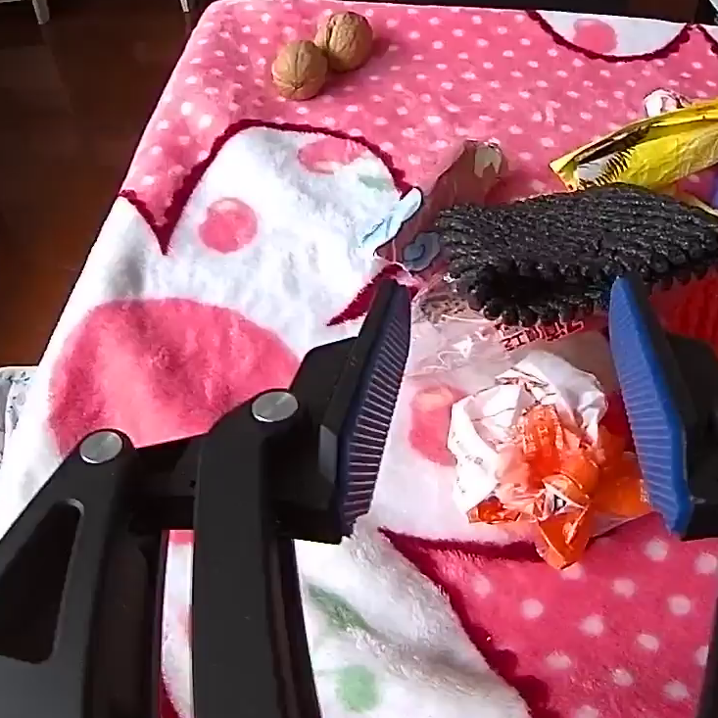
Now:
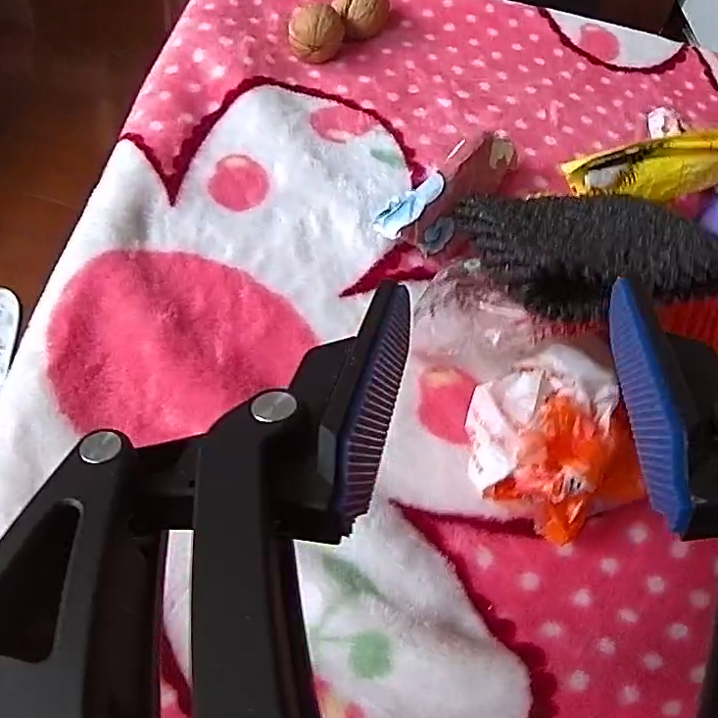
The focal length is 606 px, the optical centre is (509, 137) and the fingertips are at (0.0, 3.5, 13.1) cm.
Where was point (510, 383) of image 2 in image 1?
[488, 398]
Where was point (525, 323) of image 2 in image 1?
[497, 332]
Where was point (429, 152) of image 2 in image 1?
[419, 171]
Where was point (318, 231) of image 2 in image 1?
[306, 263]
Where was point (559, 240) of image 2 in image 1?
[534, 240]
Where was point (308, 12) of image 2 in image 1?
[288, 51]
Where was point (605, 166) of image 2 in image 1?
[595, 157]
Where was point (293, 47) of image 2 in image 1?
[279, 87]
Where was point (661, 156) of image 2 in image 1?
[654, 137]
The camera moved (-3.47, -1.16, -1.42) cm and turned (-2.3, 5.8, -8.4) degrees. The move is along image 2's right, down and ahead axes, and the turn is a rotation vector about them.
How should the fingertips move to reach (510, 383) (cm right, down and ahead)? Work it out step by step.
Match in image 1: (488, 398)
Lens distortion: significant, but it mostly cancels in the depth
Corrected for the turn = (488, 398) rotated by (2.3, -5.8, 8.4) degrees = (391, 362)
Parallax in x = 391 - 510 = -119 px
Pixels from centre = 391 - 509 = -118 px
Depth = (focal length · move right - pixels from centre · move ahead) / parallax = (606 · (-3.47) - (-118) · (-1.42)) / (-119) = (-2102.82 - 167.56) / (-119) = -2270.38 / (-119) = 19.1 cm
Right of the camera ≈ 0.0 cm
Down from the camera ≈ 8.3 cm
From the fingertips = (right, down, depth) - fingertips = (0.0, 8.3, 19.1) - (0.0, 3.5, 13.1) = (0.0, 4.8, 6.0) cm
Between the fingers? no
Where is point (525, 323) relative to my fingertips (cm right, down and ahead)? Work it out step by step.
Match in image 1: (497, 332)
Lens distortion: small
Corrected for the turn = (497, 332) rotated by (2.3, -5.8, 8.4) degrees = (409, 299)
Parallax in x = 409 - 525 = -116 px
Pixels from centre = 409 - 509 = -100 px
Depth = (focal length · move right - pixels from centre · move ahead) / parallax = (606 · (-3.47) - (-100) · (-1.42)) / (-116) = (-2102.82 - 142) / (-116) = -2244.82 / (-116) = 19.4 cm
Right of the camera ≈ 0.5 cm
Down from the camera ≈ 6.1 cm
From the fingertips = (right, down, depth) - fingertips = (0.5, 6.1, 19.4) - (0.0, 3.5, 13.1) = (0.5, 2.6, 6.3) cm
Between the fingers? no
